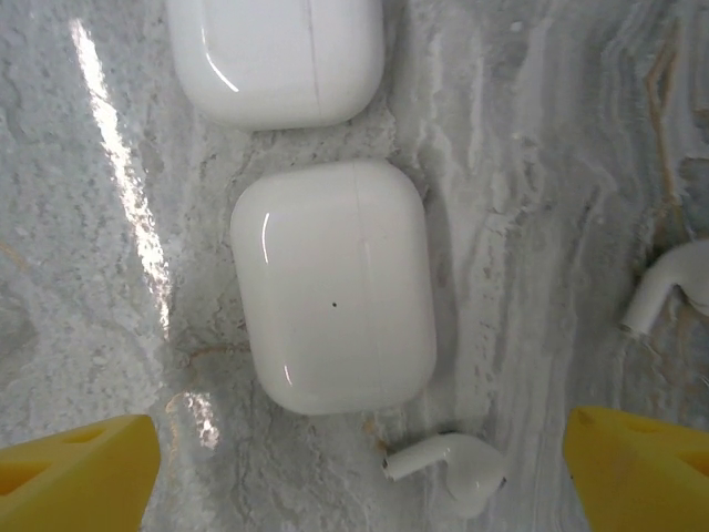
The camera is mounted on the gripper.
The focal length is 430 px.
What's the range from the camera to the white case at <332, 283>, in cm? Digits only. 9.5
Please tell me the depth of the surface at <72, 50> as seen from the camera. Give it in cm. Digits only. 10.1
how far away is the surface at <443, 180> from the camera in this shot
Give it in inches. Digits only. 4.3
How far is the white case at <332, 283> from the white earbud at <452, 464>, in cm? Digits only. 6.4
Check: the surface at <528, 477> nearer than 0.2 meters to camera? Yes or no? yes
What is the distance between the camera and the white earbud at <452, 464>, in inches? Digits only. 4.6
